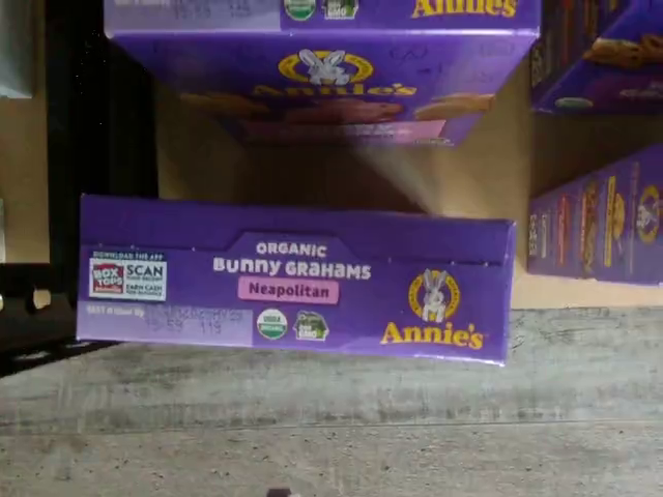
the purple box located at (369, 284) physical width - 0.043 meters.
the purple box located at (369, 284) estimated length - 0.134 meters.
